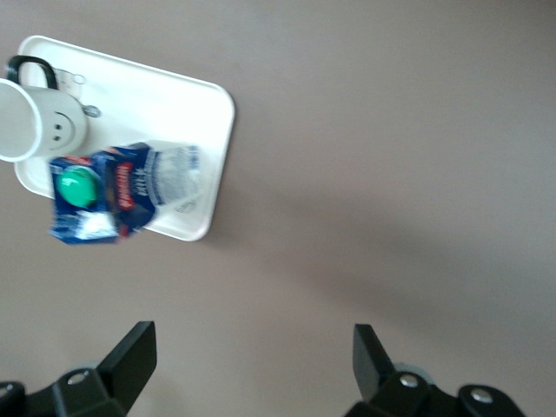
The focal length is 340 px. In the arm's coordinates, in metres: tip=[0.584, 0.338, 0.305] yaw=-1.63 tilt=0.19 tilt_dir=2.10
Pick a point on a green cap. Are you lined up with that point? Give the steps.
Green cap: pixel (76, 184)
Spot straight below the gripper: (304, 205)
Gap right in the picture ≈ -0.175 m
Gap up in the picture ≈ 0.057 m
Picture right, in the arm's axes = (cos(yaw), sin(yaw)) = (cos(-1.63), sin(-1.63)) = (-0.059, -0.998)
Picture up, in the arm's axes = (-sin(yaw), cos(yaw)) = (0.998, -0.059)
Move = gap right × picture right + gap up × picture up = -0.175 × (-0.059, -0.998) + 0.057 × (0.998, -0.059) = (0.067, 0.171) m
New position = tip + move = (0.584, 0.338) + (0.067, 0.171) = (0.651, 0.509) m
Length of the move = √(0.067² + 0.171²) = 0.184 m
Lined up (within 0.02 m)? 0.184 ≥ 0.02, so no
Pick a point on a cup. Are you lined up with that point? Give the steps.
Cup: pixel (43, 122)
Spot straight below the gripper: (304, 205)
Gap right in the picture ≈ -0.303 m
Gap up in the picture ≈ 0.114 m
Picture right, in the arm's axes = (cos(yaw), sin(yaw)) = (cos(-1.63), sin(-1.63)) = (-0.059, -0.998)
Picture up, in the arm's axes = (-sin(yaw), cos(yaw)) = (0.998, -0.059)
Move = gap right × picture right + gap up × picture up = -0.303 × (-0.059, -0.998) + 0.114 × (0.998, -0.059) = (0.132, 0.296) m
New position = tip + move = (0.584, 0.338) + (0.132, 0.296) = (0.716, 0.634) m
Length of the move = √(0.132² + 0.296²) = 0.324 m
Lined up (within 0.02 m)? 0.324 ≥ 0.02, so no
